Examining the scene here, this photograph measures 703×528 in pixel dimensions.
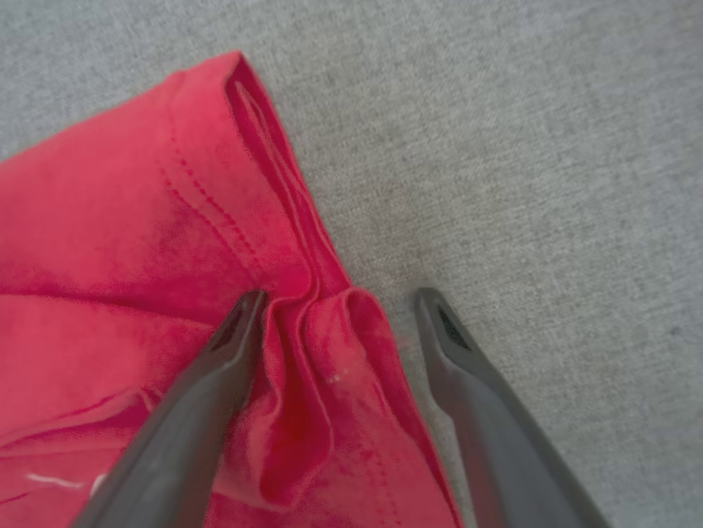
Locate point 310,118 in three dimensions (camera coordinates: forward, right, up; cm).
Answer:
(9.9, -1.0, 3.7)

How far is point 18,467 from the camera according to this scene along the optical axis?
0.097 m

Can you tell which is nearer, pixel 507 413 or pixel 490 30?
pixel 507 413

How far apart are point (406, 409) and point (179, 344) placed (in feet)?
0.197

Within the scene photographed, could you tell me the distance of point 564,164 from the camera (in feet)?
0.298

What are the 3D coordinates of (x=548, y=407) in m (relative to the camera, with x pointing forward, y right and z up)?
(0.091, 0.049, -0.036)

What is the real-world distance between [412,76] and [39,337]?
116 mm

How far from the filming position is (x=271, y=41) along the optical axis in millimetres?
101

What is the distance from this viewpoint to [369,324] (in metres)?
0.094

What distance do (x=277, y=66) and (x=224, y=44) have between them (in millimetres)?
16

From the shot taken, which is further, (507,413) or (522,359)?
(522,359)

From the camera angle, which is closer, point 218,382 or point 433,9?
point 218,382

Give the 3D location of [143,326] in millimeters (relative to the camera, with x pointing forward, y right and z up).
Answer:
(92, -52, -16)

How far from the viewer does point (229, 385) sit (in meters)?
0.080

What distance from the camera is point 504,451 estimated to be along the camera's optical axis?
2.44 inches

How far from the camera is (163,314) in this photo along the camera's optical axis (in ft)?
0.324

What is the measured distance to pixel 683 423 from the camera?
8.7 centimetres

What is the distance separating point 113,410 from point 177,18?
0.343ft

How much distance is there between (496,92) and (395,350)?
2.67 inches

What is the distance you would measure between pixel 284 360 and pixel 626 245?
0.088 m

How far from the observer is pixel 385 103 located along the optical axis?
3.80 inches
